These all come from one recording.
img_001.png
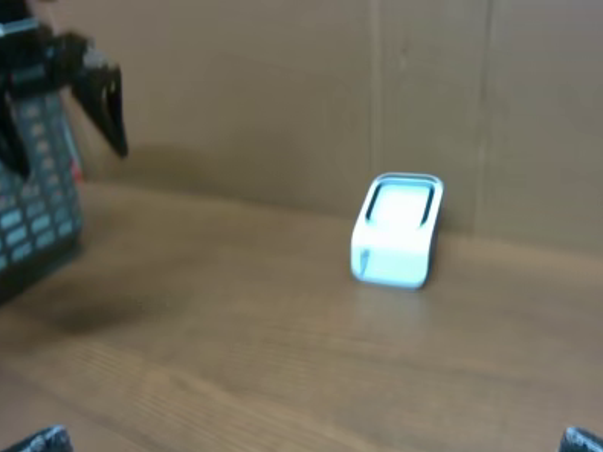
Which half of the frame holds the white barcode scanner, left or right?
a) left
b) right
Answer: b) right
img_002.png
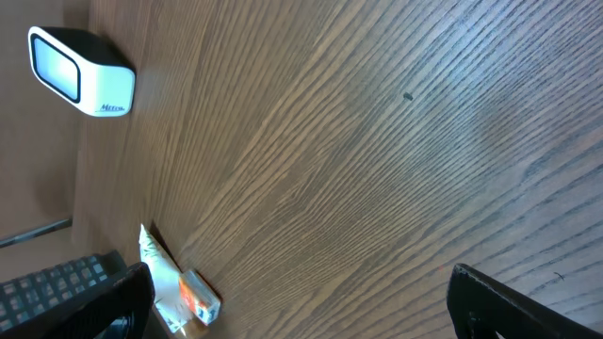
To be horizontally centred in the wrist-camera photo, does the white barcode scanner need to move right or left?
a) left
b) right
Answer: b) right
